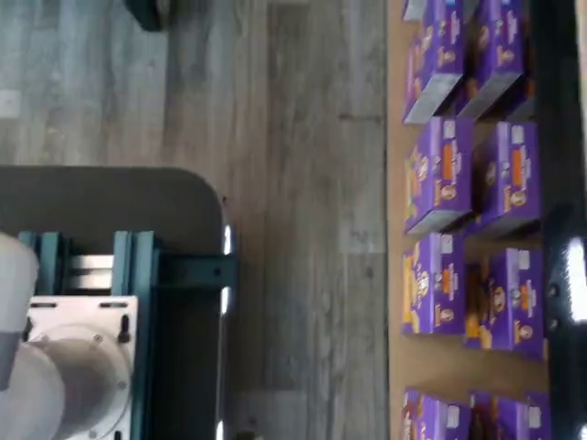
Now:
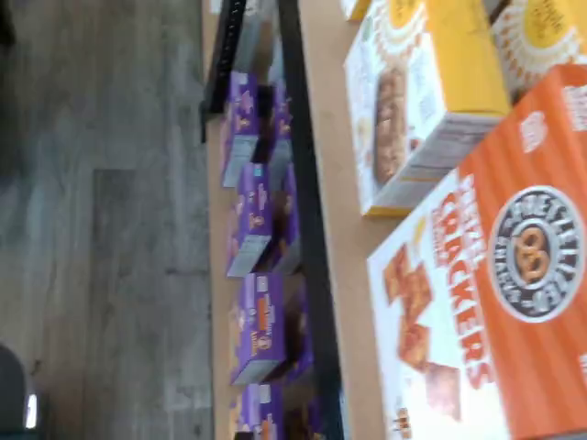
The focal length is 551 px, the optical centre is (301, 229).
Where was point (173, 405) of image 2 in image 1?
[347, 248]
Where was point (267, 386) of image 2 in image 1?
[449, 236]
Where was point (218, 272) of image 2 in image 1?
[395, 118]
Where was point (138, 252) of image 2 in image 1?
[312, 95]
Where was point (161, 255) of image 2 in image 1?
[336, 98]
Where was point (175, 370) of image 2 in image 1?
[349, 215]
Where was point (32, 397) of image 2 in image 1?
[227, 227]
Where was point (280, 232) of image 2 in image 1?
[471, 71]
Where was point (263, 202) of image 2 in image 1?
[455, 34]
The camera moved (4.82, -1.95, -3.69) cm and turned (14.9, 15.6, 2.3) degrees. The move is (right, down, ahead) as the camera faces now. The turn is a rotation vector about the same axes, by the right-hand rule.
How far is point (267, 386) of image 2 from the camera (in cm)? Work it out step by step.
In image 1: (449, 236)
Lens distortion: small
With the camera's turn undone = (449, 236) rotated by (-14.9, -15.6, -2.3) degrees = (300, 378)
Shift in x = 300 - 267 = 33 px
Pixels from centre = 300 - 301 = -1 px
Depth = (focal length · move right - pixels from centre · move ahead) / shift = (551 · 4.82 - (-1) · (-3.69)) / 33 = (2655.82 - 3.69) / 33 = 2652.13 / 33 = 80.4 cm
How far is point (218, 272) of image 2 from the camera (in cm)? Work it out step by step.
In image 1: (395, 118)
Lens distortion: small
With the camera's turn undone = (395, 118) rotated by (-14.9, -15.6, -2.3) degrees = (241, 263)
Shift in x = 241 - 218 = 23 px
Pixels from centre = 241 - 301 = -60 px
Depth = (focal length · move right - pixels from centre · move ahead) / shift = (551 · 4.82 - (-60) · (-3.69)) / 23 = (2655.82 - 221.4) / 23 = 2434.42 / 23 = 105.8 cm
